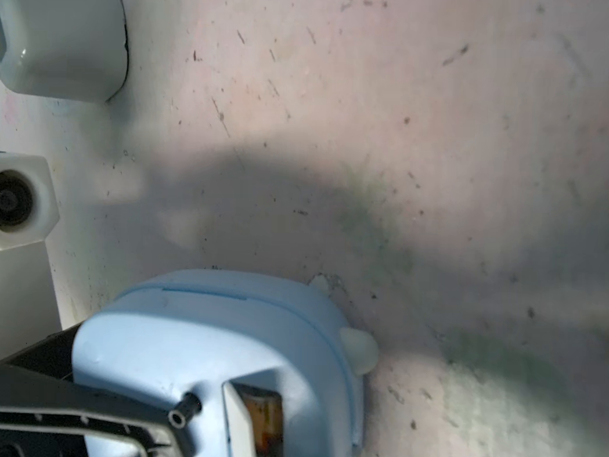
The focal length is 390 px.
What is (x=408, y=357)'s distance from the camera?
115 millimetres

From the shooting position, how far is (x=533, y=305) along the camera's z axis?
0.306 ft

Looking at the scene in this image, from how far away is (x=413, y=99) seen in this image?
0.346ft

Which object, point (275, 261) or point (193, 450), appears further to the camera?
point (275, 261)

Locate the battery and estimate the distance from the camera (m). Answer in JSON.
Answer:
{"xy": [271, 432], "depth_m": 0.095}

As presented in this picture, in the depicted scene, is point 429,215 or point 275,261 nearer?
point 429,215

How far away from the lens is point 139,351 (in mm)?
111

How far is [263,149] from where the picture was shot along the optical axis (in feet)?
0.47

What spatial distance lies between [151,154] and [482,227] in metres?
0.16

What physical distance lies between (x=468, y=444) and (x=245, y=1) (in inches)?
5.64

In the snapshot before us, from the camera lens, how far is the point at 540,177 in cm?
9.0

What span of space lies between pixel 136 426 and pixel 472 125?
0.12 meters

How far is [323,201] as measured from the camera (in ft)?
0.42

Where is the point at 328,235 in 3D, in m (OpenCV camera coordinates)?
(0.007, 0.003, 0.129)

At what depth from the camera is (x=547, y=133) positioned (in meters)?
0.09

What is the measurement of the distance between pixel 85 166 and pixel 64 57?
4.01 inches

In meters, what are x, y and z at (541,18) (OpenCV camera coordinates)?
(0.045, -0.037, 0.088)
